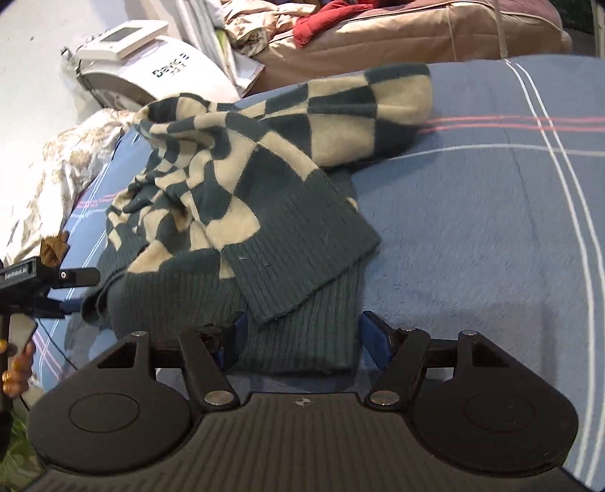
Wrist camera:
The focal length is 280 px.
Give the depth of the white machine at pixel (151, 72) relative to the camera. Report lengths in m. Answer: 0.753 m
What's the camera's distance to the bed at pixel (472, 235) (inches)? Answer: 5.9 in
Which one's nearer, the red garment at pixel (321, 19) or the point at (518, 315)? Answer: the point at (518, 315)
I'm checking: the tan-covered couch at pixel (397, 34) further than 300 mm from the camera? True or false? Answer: true
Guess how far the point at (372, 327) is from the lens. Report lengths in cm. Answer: 11.5 cm
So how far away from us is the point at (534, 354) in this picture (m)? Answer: 0.097 m
